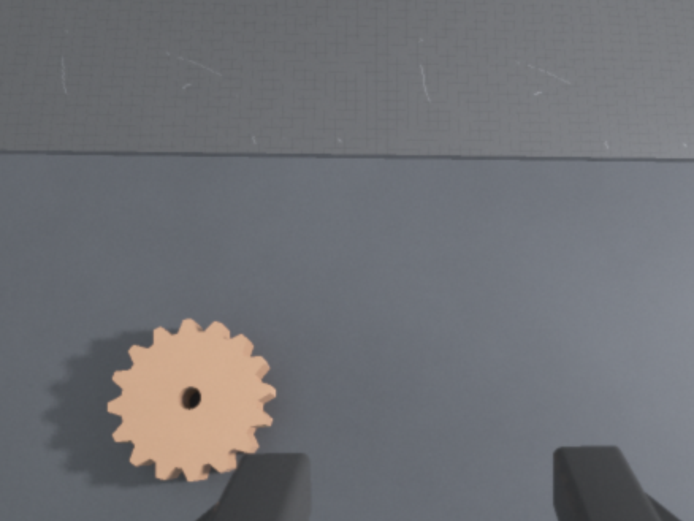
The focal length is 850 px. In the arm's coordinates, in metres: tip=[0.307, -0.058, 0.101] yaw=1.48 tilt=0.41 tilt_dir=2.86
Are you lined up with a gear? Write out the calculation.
Gear: pixel (170, 395)
Going straight down, the gripper lands at: (398, 469)
Offset right in the picture ≈ -0.056 m
Offset up in the picture ≈ 0.019 m
Picture right, in the arm's axes = (cos(yaw), sin(yaw)) = (cos(1.48), sin(1.48)) = (0.091, 0.996)
Picture up, in the arm's axes = (-sin(yaw), cos(yaw)) = (-0.996, 0.091)
Move = offset right · picture right + offset up · picture up = -0.056 · (0.091, 0.996) + 0.019 · (-0.996, 0.091) = (-0.024, -0.054) m
Target = tip + move = (0.307, -0.058) + (-0.024, -0.054) = (0.283, -0.112) m
Distance to move = √((-0.024)² + (-0.054)²) = 0.059 m
Lined up (within 0.02 m)? 0.059 ≥ 0.02, so no
